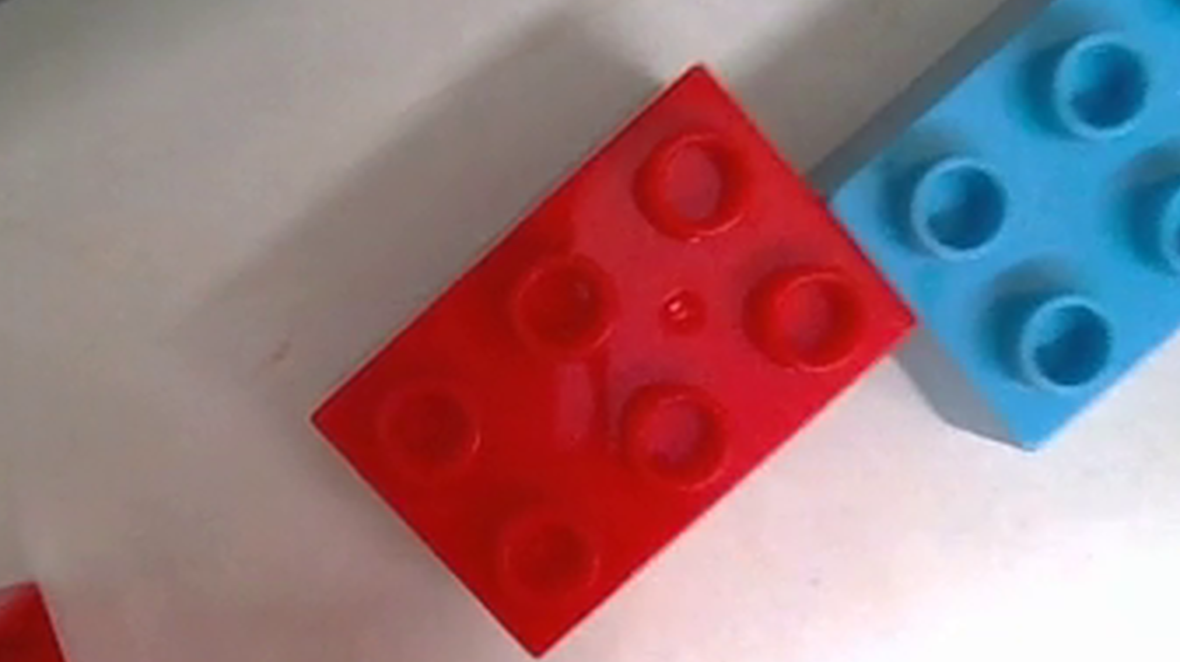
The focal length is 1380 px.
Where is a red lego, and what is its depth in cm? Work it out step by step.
Location: (667, 320)
Opposite edges: (420, 537), (811, 191)
Size in the image = √((811 − 420)² + (537 − 191)²) = 522 px
Physical size ≈ 4.7 cm
Distance = focal length × physical size / size in the image = 1380 × 4.7 / 522 = 12.4 cm
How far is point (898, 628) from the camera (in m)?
0.152
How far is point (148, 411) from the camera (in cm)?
14.4
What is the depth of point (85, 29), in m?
0.137
